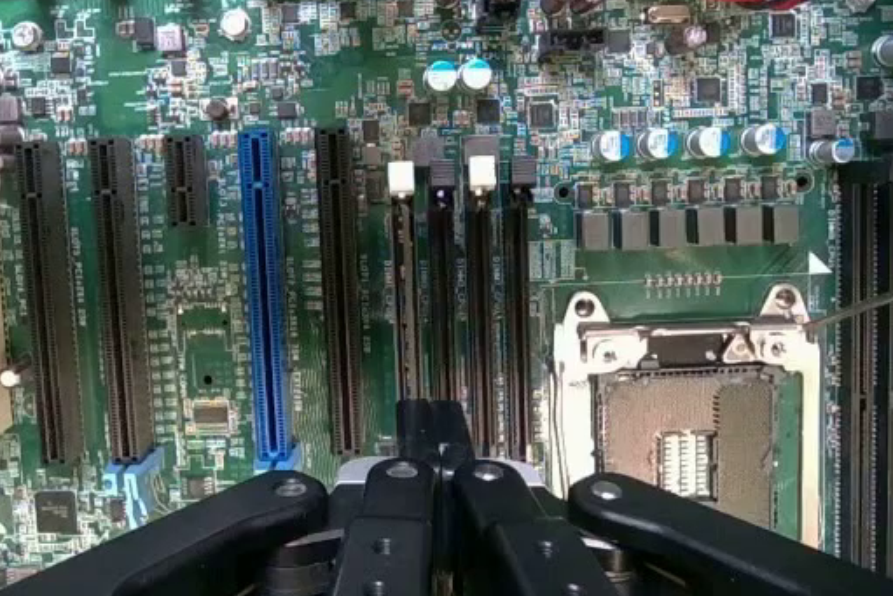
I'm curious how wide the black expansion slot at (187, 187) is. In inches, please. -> 0.4
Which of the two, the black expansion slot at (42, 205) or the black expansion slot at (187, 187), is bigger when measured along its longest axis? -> black expansion slot at (42, 205)
